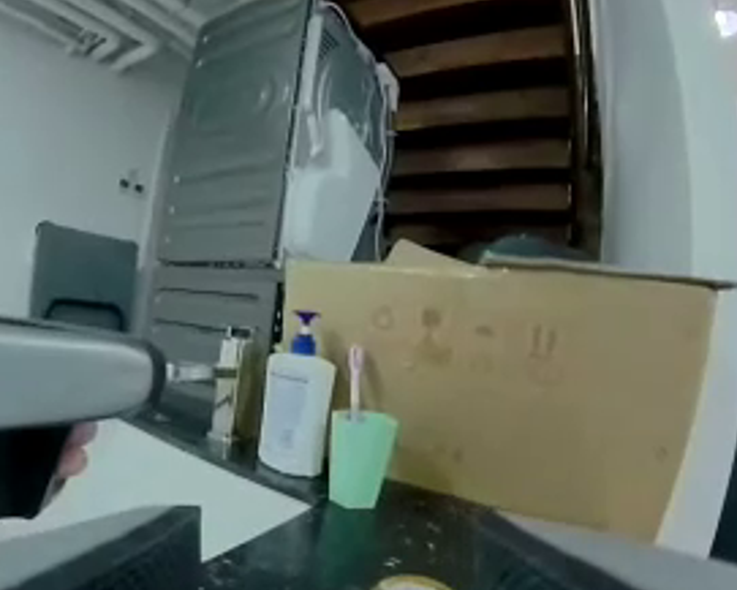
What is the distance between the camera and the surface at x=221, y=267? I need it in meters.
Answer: I'd estimate 1.037 meters.
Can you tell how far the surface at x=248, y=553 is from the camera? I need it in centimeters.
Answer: It's about 28.5 centimeters away.
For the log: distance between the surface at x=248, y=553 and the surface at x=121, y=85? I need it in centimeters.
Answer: About 299.4 centimeters.
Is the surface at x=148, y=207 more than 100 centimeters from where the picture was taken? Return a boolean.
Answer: True
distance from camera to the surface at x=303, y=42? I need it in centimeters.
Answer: 101.1 centimeters from the camera.
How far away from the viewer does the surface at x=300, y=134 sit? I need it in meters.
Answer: Its depth is about 1.017 meters.
